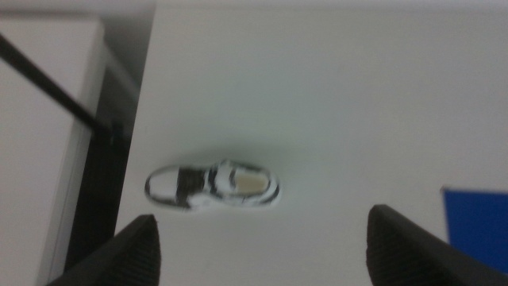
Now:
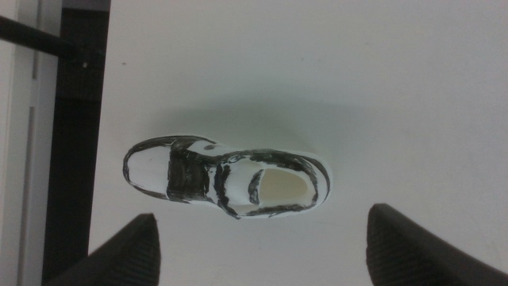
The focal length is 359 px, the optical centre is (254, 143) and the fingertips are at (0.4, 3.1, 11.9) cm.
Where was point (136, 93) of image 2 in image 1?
[153, 145]
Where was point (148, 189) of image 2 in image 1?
[162, 197]
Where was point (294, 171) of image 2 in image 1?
[256, 173]
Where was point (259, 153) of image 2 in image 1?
[234, 161]
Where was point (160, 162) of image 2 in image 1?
[171, 179]
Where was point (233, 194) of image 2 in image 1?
[220, 184]
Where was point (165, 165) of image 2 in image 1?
[174, 180]
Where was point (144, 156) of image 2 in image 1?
[160, 177]
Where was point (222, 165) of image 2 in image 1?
[213, 168]
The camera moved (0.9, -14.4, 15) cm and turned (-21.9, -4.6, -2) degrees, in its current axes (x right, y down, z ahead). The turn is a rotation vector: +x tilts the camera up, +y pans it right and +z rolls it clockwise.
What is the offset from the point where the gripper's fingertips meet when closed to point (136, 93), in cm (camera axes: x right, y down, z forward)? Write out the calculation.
Same point in image 1: (153, 145)
Lens distortion: small
Corrected for the turn = (153, 145) rotated by (21.9, 4.6, 2) degrees = (180, -1)
Shift in y = -1 - 93 = -94 px
Pixels from centre = -1 - 143 = -144 px
Depth = (focal length · move down - pixels from centre · move ahead) / shift = (359 · (-14.4) - (-144) · 15) / (-94) = (-5169.6 - (-2160)) / (-94) = -3009.6 / (-94) = 32.0 cm
Right of the camera = (x - centre x) · depth / focal length = (136 - 254) · 32.0 / 359 = -10.5 cm
Down from the camera = (y - centre y) · depth / focal length = (93 - 143) · 32.0 / 359 = -4.5 cm
Offset = (right, down, depth) - fingertips = (-10.5, -4.5, 32.0) - (0.4, 3.1, 11.9) = (-10.9, -7.6, 20.1) cm
Between the fingers? no
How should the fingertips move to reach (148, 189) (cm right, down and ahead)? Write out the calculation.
Same point in image 1: (162, 197)
Lens distortion: small
Corrected for the turn = (162, 197) rotated by (21.9, 4.6, 2) degrees = (192, 55)
Shift in y = 55 - 189 = -134 px
Pixels from centre = 55 - 143 = -88 px
Depth = (focal length · move down - pixels from centre · move ahead) / shift = (359 · (-14.4) - (-88) · 15) / (-134) = (-5169.6 - (-1320)) / (-134) = -3849.6 / (-134) = 28.7 cm
Right of the camera = (x - centre x) · depth / focal length = (148 - 254) · 28.7 / 359 = -8.5 cm
Down from the camera = (y - centre y) · depth / focal length = (189 - 143) · 28.7 / 359 = 3.7 cm
Offset = (right, down, depth) - fingertips = (-8.5, 3.7, 28.7) - (0.4, 3.1, 11.9) = (-8.9, 0.6, 16.8) cm
Between the fingers? no
